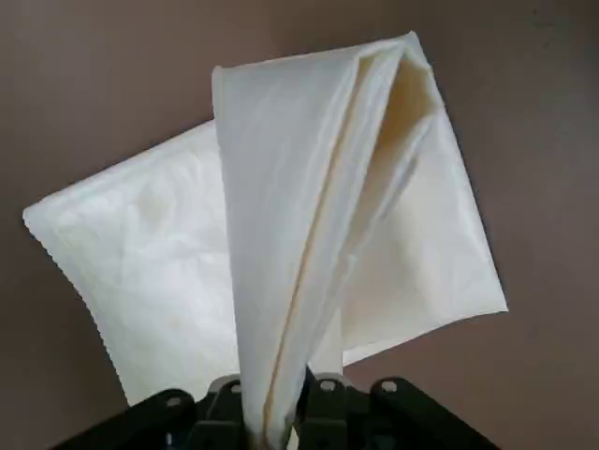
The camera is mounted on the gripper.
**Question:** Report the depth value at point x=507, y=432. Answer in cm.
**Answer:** 34.0 centimetres

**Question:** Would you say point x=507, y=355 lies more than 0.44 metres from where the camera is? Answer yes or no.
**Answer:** No

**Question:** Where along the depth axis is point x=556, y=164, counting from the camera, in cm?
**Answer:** 31.4 centimetres

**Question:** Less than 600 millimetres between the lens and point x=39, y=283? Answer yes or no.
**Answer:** Yes

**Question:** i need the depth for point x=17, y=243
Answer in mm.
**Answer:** 327 millimetres

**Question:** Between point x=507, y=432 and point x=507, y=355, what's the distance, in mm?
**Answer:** 76 millimetres

